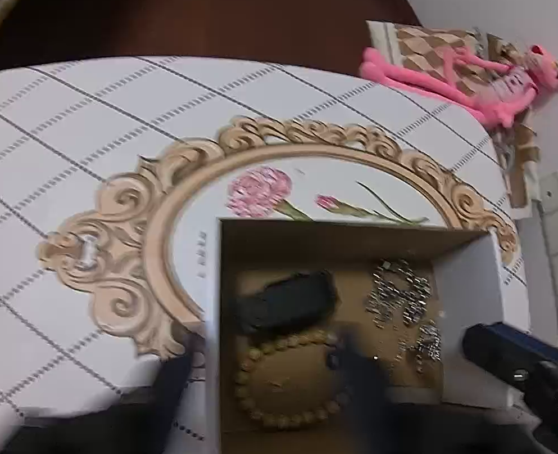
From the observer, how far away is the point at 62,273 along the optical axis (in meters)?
0.198

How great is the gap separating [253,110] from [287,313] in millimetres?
176

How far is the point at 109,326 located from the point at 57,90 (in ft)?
0.695

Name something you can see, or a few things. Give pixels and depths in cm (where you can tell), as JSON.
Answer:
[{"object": "black watch", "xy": [289, 302], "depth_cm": 17.1}, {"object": "pink plush toy", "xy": [513, 85], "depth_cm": 57.5}, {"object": "wooden bead bracelet", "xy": [292, 381]}, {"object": "table", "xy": [39, 206], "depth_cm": 20.8}, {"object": "open cardboard box", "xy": [472, 285], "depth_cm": 21.0}]

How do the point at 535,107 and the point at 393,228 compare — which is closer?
the point at 393,228

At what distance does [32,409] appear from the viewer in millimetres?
161

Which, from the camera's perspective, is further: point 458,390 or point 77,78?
point 77,78

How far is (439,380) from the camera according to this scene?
0.227 meters

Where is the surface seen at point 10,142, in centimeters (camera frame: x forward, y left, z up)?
(21.8, 22.4, 7.4)

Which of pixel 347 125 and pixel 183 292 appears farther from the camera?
pixel 347 125

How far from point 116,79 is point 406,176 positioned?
0.879 feet

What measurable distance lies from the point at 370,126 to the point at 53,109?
280 millimetres

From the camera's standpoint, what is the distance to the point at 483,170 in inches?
12.31

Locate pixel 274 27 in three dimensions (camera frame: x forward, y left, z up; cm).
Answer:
(95.6, 0.9, 62.8)

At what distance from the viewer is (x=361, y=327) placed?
9.04 inches

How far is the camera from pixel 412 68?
2.223 ft

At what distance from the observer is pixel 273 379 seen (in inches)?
8.04

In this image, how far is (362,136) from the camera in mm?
288
